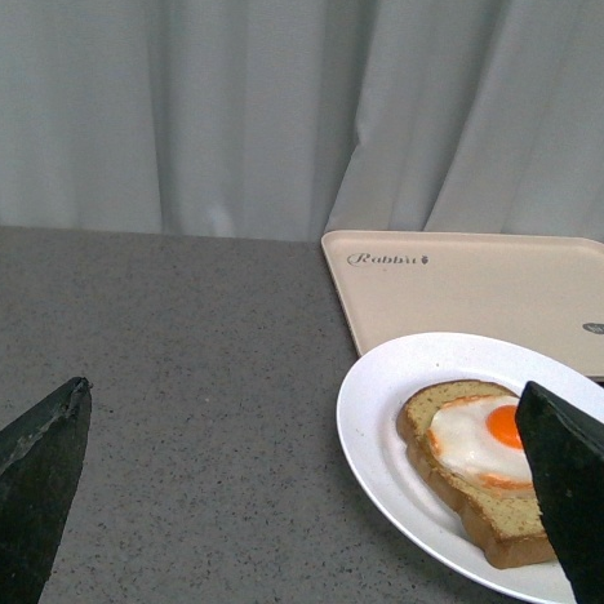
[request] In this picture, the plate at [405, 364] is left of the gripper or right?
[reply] right
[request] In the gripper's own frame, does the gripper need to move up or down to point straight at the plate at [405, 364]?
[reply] down
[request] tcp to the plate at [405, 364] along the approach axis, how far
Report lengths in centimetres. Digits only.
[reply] 26.2
